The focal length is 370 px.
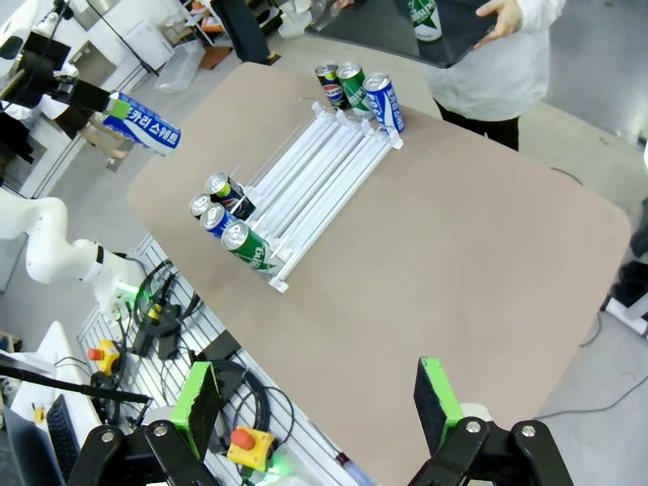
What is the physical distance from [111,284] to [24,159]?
3488mm

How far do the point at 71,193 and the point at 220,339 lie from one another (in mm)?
3530

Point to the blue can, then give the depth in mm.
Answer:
[143,122], 440 mm

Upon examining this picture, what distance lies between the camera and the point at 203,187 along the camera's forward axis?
2.915ft

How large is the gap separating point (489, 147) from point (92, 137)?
3256 millimetres

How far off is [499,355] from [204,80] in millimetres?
3351

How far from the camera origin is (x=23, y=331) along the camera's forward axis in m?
2.688

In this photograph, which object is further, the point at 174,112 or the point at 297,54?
the point at 174,112

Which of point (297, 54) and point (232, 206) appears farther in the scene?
point (297, 54)

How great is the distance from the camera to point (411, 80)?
201.4cm

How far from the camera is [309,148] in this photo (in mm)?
793

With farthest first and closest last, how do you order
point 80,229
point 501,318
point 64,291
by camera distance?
point 80,229, point 64,291, point 501,318

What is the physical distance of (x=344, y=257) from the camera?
2.143 feet

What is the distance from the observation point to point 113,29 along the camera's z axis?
3.100m

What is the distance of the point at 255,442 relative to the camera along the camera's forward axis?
0.647m

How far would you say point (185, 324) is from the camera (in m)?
0.924

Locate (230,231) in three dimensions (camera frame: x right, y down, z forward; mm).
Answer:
(-153, -35, 582)

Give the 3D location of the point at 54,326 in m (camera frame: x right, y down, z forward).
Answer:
(-0.994, 0.271, 1.076)
